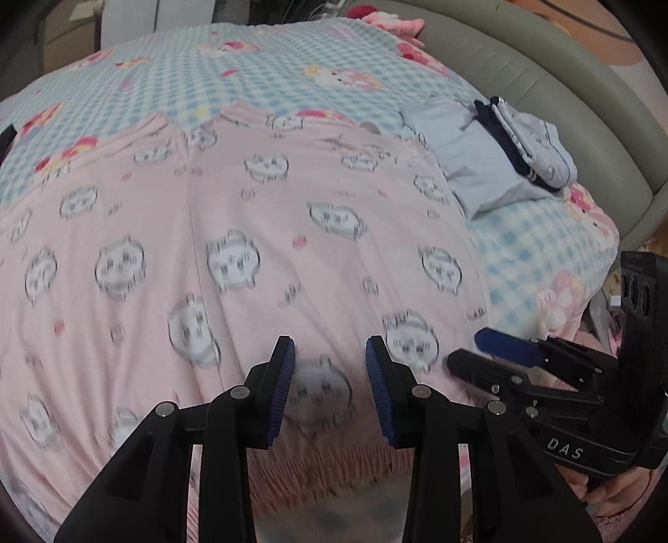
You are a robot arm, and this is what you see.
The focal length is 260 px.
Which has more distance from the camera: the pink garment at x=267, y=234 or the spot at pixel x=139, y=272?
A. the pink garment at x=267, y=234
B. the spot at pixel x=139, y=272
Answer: A.
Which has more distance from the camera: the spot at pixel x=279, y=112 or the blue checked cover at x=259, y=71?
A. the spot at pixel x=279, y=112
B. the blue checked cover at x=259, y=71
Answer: B.
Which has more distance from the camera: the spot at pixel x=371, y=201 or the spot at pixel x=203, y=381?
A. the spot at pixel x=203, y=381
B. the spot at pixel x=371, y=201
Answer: B.
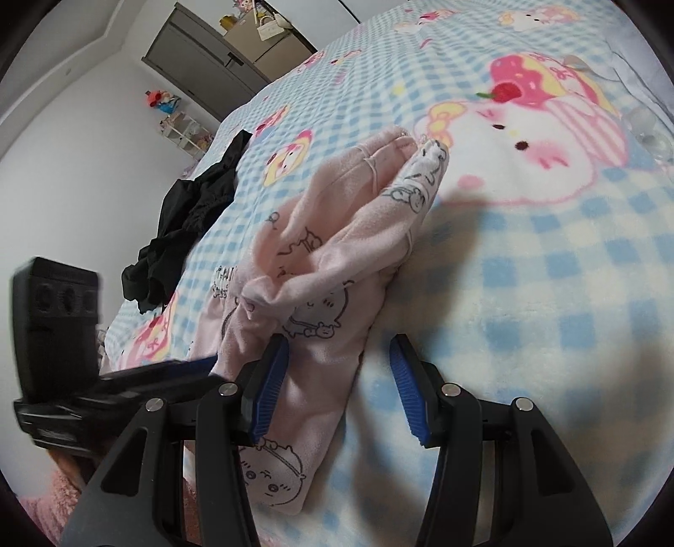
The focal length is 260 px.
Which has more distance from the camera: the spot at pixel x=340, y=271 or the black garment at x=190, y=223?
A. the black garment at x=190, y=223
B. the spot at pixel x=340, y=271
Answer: A.
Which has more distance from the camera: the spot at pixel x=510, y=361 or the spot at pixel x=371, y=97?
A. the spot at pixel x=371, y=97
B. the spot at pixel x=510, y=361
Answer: A.
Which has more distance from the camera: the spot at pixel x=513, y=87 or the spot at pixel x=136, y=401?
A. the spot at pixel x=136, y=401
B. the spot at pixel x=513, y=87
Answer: B.
